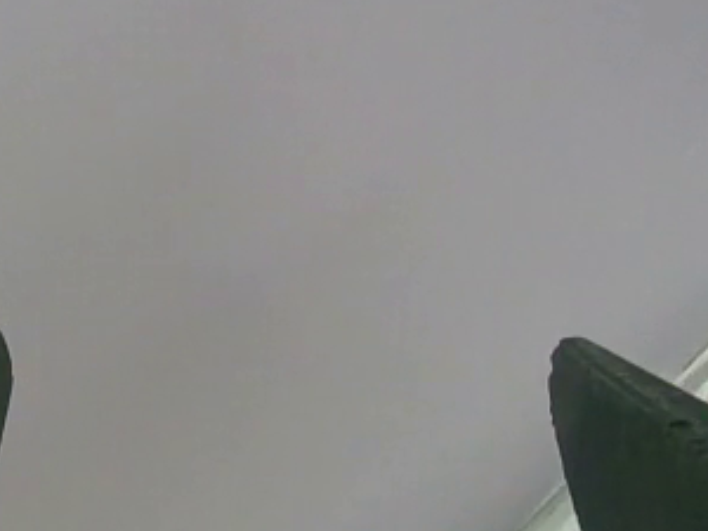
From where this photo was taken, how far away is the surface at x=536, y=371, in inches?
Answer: 20.6
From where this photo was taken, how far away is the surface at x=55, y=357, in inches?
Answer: 14.1
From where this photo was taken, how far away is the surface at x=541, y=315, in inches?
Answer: 20.4
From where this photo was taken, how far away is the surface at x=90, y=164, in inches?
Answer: 13.9
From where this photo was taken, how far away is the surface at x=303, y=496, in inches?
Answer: 17.4
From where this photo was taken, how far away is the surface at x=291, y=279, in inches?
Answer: 16.5
